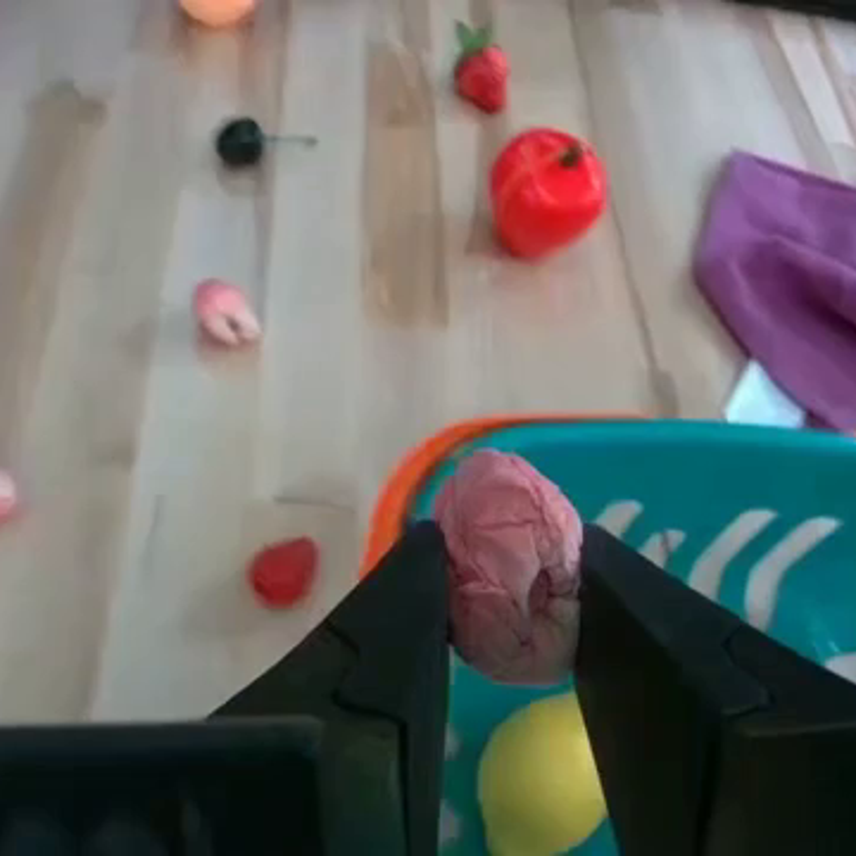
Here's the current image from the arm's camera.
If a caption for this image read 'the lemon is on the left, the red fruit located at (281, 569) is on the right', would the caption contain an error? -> Yes
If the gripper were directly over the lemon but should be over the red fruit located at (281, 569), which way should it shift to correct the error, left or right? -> Left
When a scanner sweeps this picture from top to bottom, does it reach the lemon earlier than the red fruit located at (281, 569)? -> No
